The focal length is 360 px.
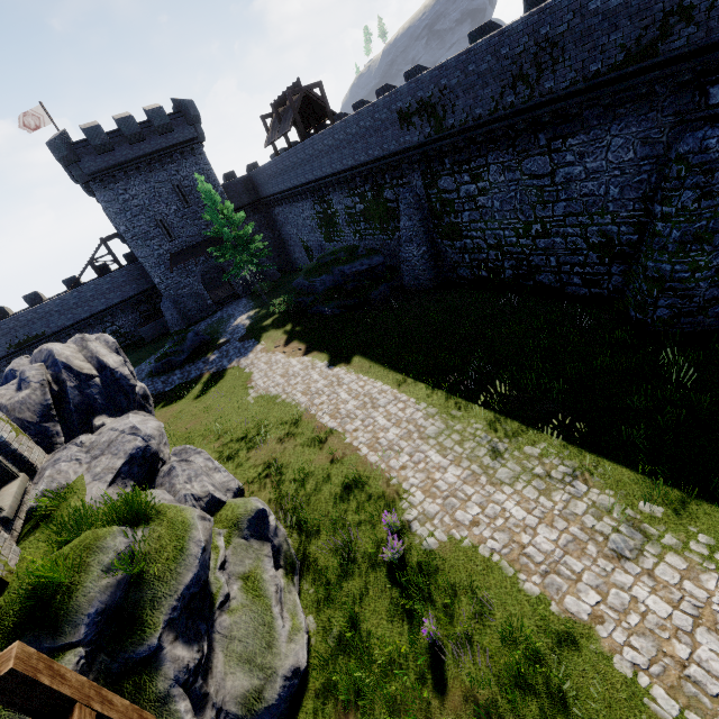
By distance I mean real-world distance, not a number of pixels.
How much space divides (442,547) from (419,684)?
2584 millimetres

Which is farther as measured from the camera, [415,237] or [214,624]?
[415,237]

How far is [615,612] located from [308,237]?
3481cm

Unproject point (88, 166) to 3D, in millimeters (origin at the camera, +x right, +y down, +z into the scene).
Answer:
(-21744, -15442, 28812)

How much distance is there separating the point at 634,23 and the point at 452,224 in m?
10.3

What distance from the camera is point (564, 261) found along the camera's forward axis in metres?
15.8

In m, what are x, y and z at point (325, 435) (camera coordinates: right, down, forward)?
(-1.29, 2.85, 13.50)

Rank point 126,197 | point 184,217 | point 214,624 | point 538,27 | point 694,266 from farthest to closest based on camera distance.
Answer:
point 184,217
point 126,197
point 538,27
point 694,266
point 214,624

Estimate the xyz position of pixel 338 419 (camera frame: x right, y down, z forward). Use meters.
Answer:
(-0.81, 2.36, 14.09)

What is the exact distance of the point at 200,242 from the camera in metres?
34.8

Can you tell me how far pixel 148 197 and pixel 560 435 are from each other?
3652 cm

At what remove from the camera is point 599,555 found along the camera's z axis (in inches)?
288

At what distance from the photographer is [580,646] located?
6.22 metres

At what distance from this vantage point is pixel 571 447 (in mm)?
9555

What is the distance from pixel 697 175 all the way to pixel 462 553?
12.3 metres

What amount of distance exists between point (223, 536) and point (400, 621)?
14.4 feet

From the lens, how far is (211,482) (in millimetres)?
9789

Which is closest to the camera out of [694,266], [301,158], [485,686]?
[485,686]

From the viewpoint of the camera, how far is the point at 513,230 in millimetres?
16969

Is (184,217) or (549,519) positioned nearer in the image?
(549,519)

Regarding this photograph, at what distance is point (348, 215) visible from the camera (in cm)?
2753

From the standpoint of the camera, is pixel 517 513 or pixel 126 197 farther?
pixel 126 197

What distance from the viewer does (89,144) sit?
28.4m
